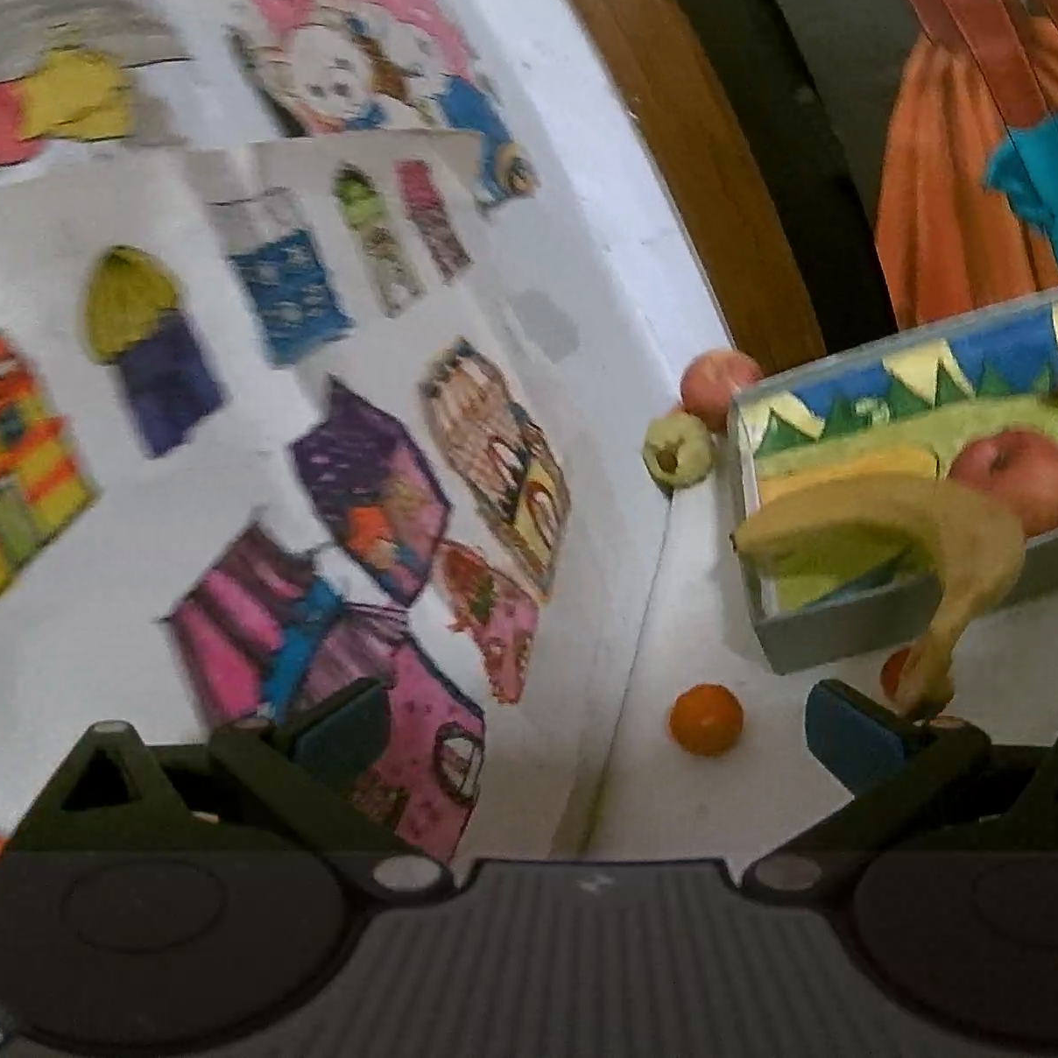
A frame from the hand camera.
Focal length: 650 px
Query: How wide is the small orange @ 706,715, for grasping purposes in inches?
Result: Best guess: 1.2 in.
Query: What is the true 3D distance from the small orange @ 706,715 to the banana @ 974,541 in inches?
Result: About 5.1 in, straight-line.
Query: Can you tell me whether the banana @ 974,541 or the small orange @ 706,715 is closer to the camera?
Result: The banana is the nearer one.
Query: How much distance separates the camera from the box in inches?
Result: Somewhere near 16.1 in.
